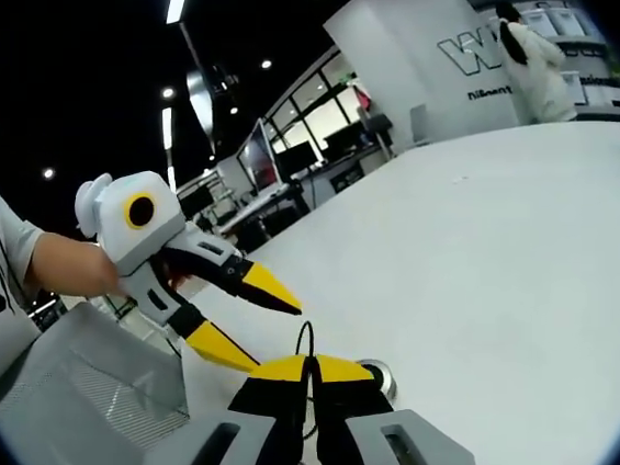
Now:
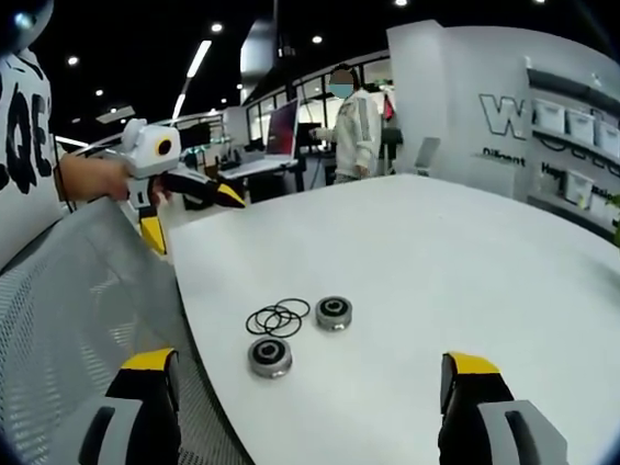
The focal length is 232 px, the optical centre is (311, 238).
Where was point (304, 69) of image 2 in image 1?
[270, 98]
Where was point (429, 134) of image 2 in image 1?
[412, 104]
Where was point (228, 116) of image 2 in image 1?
[223, 170]
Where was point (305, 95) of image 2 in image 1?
[284, 122]
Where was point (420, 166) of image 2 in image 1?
[418, 139]
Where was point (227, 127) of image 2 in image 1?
[226, 181]
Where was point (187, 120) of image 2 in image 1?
[185, 189]
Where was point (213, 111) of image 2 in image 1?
[207, 171]
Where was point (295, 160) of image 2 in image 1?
[285, 185]
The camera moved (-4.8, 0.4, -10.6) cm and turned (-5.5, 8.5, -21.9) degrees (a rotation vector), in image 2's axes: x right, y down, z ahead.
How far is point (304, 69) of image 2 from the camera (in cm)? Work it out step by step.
Same point in image 1: (270, 98)
Lens distortion: too large to triangulate
Depth by eye ≈ 316.1 cm
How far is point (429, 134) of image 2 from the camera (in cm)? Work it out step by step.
Same point in image 1: (412, 104)
Lens distortion: too large to triangulate
Depth by eye ≈ 188.6 cm
